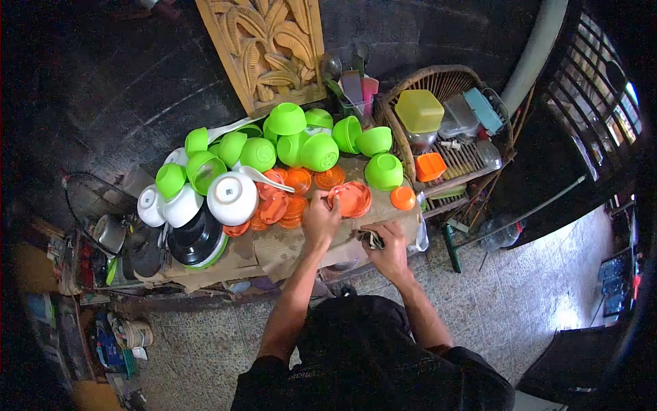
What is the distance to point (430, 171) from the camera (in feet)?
1.88

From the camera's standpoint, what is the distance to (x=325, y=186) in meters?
0.57

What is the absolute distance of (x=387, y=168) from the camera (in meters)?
0.54

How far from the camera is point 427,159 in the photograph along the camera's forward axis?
23.56 inches

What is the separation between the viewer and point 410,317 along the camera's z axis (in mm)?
405

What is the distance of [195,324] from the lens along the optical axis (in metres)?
1.24

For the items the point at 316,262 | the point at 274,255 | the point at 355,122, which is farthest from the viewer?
the point at 355,122

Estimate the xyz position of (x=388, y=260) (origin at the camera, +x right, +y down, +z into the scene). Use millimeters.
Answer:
(120, 117, 415)

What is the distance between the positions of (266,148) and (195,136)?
237mm

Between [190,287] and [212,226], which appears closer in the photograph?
[212,226]

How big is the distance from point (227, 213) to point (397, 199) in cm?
44.5

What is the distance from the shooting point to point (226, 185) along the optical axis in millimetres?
491

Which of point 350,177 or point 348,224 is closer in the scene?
point 348,224

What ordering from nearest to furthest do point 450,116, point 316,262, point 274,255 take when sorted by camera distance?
point 316,262 < point 274,255 < point 450,116

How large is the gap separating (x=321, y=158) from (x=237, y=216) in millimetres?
266

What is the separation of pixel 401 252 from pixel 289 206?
0.30 m

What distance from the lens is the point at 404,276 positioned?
0.41 meters

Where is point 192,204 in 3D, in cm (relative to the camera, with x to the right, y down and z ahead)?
(-38.5, 0.2, 49.7)

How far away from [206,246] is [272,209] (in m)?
0.23

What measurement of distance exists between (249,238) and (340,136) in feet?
1.22

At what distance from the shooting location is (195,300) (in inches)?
50.59

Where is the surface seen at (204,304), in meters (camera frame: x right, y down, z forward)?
(-0.989, 0.787, 1.297)

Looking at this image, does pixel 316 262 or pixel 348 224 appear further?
pixel 348 224
